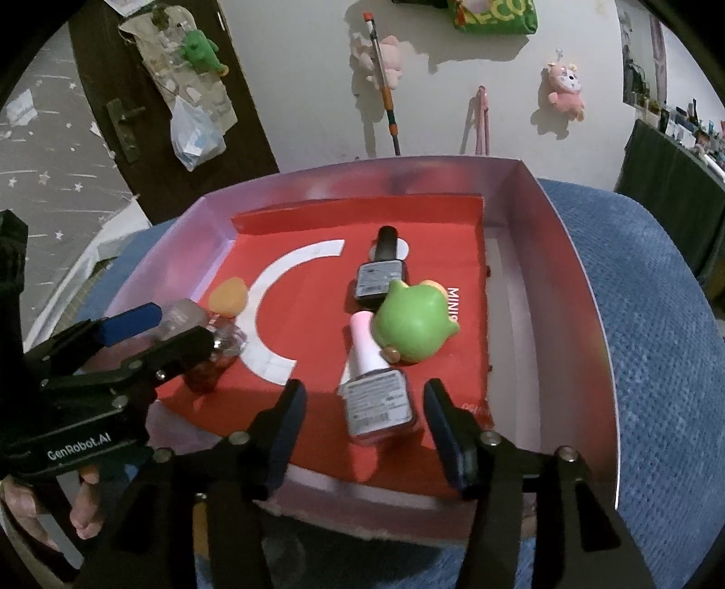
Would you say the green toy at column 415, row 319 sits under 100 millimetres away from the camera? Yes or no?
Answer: no
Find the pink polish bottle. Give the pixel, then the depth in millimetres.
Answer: column 373, row 385, 133 millimetres
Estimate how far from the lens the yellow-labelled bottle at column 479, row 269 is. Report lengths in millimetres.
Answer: I can't tell, because I don't see any yellow-labelled bottle.
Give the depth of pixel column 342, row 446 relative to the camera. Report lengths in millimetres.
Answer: 137 millimetres, roughly.
